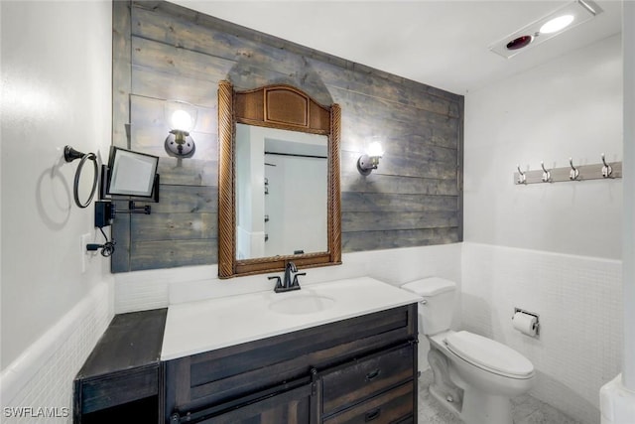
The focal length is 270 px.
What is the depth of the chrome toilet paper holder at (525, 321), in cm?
202.1
